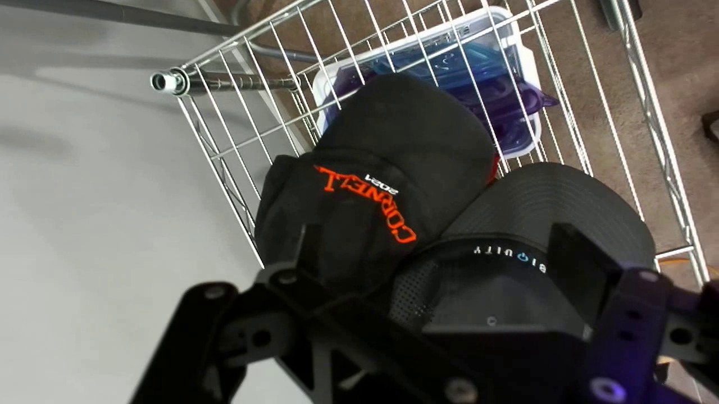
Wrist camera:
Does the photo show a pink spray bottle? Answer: Nope.
